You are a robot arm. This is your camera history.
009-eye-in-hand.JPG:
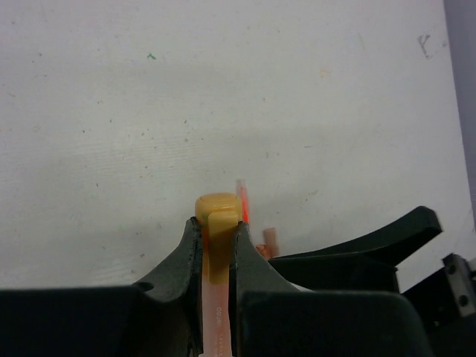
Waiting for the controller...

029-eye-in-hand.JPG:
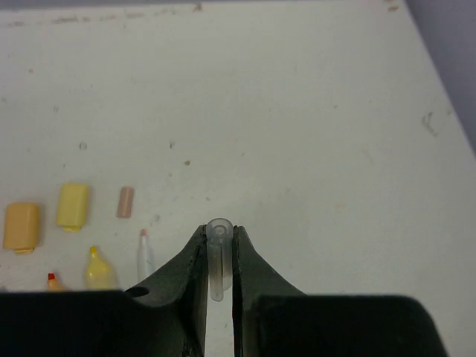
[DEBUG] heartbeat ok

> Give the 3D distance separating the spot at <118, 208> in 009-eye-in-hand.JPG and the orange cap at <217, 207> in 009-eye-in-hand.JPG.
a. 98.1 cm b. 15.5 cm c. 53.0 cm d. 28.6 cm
b
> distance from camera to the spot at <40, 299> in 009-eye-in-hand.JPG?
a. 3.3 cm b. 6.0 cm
a
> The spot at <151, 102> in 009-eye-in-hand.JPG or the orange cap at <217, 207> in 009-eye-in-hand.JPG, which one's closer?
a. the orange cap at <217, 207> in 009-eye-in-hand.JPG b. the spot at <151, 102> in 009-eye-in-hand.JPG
a
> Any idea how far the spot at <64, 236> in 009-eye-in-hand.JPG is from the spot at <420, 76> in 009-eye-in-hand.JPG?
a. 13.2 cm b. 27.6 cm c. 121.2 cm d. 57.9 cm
d
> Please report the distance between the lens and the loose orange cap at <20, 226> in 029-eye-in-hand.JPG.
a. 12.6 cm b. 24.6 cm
b
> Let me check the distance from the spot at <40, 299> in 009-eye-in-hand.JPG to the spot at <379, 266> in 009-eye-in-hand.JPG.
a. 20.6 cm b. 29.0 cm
a
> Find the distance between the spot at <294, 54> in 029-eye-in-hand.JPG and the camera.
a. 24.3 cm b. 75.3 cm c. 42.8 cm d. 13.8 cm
c
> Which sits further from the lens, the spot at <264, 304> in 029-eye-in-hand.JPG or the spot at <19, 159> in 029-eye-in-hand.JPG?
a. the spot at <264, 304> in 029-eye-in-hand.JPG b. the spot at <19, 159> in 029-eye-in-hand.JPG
b
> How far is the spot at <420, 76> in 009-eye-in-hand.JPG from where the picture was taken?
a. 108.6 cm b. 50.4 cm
b
